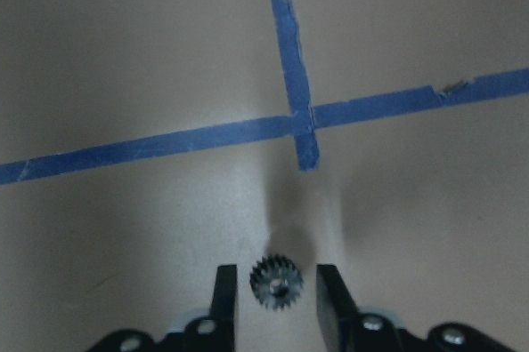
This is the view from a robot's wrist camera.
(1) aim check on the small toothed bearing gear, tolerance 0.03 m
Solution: Yes.
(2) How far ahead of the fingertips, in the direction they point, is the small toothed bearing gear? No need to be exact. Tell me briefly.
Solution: Estimated 0.03 m.
